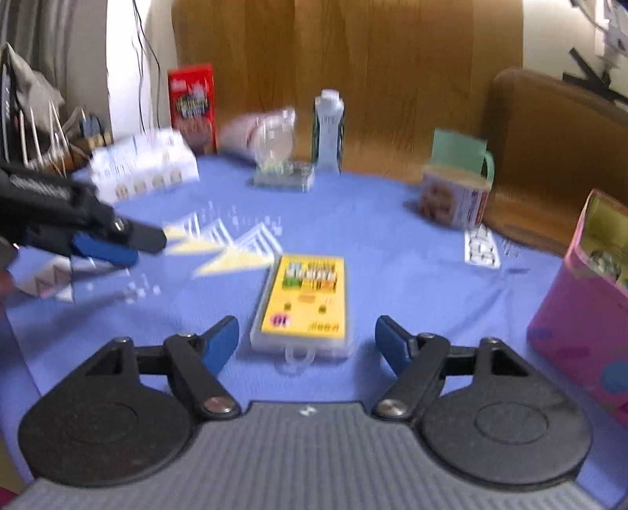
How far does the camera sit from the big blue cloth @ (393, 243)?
23.9 centimeters

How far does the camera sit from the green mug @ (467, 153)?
31.9 centimeters

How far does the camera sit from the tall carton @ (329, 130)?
40.2 centimeters

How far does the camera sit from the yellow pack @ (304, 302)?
15.6 centimeters

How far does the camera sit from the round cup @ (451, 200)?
26.8 centimeters

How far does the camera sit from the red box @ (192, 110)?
46.8 centimeters

